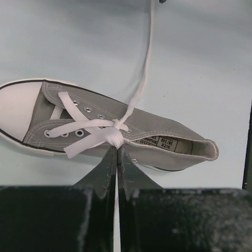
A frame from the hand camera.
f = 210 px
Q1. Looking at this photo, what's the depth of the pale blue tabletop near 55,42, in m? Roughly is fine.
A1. approximately 0.28 metres

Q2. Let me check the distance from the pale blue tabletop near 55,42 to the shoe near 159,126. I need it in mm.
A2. approximately 184 millimetres

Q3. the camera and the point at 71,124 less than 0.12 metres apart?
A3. no

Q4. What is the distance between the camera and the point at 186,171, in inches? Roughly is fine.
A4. approximately 11 inches

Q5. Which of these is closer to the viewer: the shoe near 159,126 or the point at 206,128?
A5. the shoe near 159,126

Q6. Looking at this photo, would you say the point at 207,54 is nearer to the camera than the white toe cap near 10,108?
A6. no

